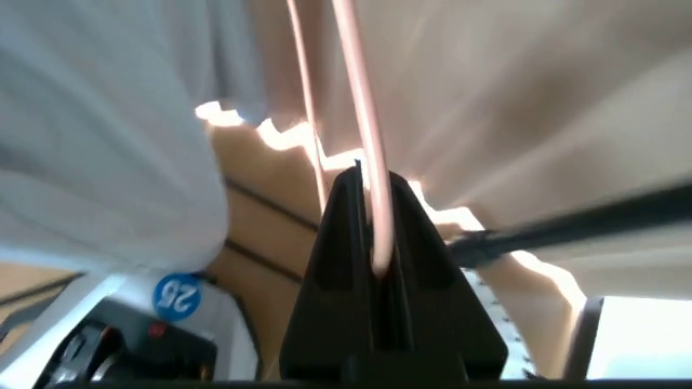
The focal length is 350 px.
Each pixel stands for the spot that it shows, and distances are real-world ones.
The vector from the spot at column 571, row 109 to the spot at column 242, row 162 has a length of 822 mm.
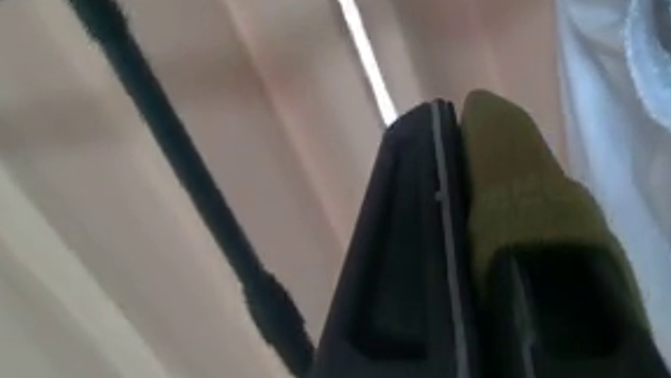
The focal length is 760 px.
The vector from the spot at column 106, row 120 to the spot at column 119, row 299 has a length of 286 mm.
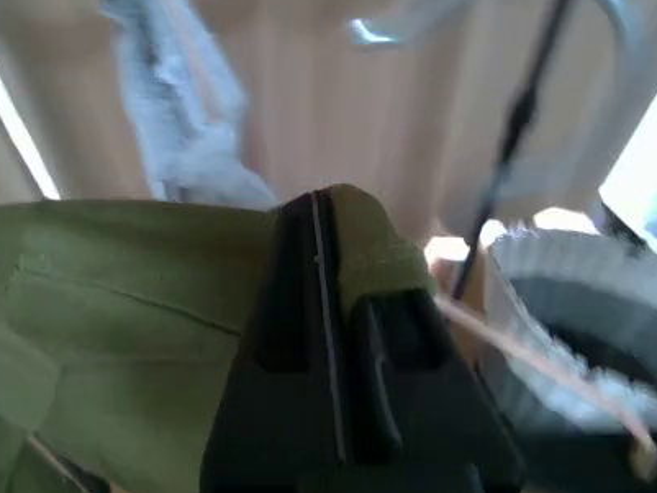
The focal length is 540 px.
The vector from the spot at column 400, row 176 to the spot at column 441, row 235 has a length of 247 mm.
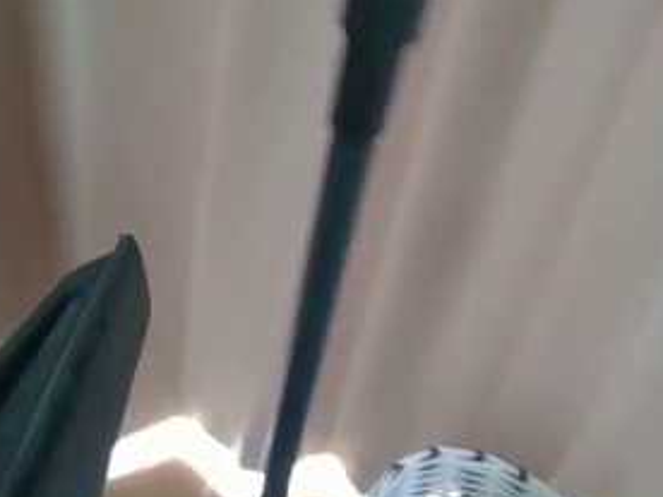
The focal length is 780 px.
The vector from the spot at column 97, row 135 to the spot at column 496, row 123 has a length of 361 mm.
